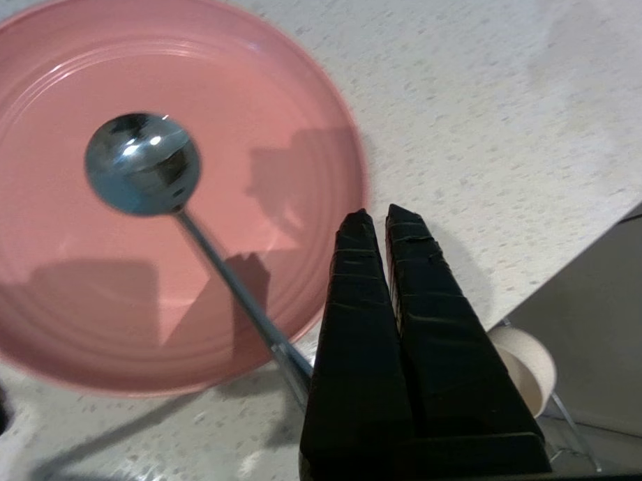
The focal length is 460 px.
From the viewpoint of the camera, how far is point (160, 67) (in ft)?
0.843

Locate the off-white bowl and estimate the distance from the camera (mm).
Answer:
[527,367], 501 mm

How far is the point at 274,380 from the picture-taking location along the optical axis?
0.769 feet

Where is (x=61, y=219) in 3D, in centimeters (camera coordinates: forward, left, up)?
(23.2, 12.9, 1.0)

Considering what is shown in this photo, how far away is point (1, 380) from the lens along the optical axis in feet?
0.702

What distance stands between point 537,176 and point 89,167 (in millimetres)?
253

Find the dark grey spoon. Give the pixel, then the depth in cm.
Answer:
(143,164), 21.5 cm

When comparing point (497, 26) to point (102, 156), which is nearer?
point (102, 156)

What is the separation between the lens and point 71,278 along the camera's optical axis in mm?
226

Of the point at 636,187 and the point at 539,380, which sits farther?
the point at 539,380

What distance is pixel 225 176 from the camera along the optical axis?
0.252 meters

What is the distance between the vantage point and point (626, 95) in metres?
0.310

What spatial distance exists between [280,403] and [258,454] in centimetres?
2.6

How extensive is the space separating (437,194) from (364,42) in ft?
0.354

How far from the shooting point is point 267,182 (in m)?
0.255

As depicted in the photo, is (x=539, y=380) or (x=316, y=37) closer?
(x=316, y=37)

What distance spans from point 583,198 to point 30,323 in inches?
12.37

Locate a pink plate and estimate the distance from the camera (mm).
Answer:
[42,284], 222 mm

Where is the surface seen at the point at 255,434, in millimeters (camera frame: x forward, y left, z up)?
(225, 32, -97)

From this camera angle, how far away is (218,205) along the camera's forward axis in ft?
0.812
